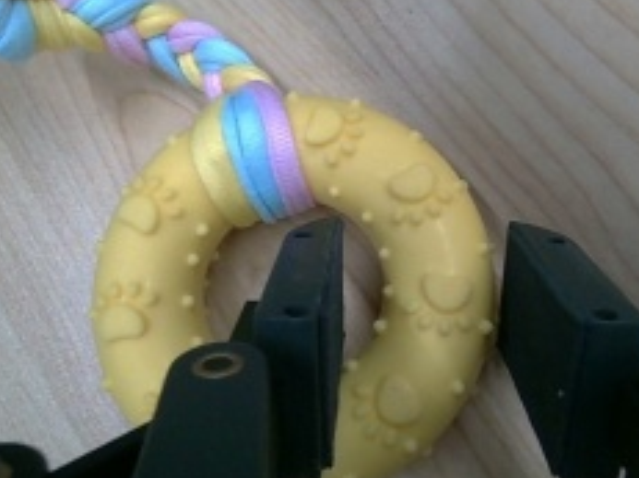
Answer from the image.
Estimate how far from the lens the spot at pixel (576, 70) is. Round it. approx. 12 cm
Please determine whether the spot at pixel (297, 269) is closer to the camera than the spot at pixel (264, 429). nope
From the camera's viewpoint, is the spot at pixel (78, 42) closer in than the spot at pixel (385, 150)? nope
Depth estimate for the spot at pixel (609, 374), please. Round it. approx. 7 cm
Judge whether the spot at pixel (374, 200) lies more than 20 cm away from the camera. nope
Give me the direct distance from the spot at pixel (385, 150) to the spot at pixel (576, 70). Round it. approx. 5 cm
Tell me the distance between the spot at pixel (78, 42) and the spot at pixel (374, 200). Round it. approx. 8 cm
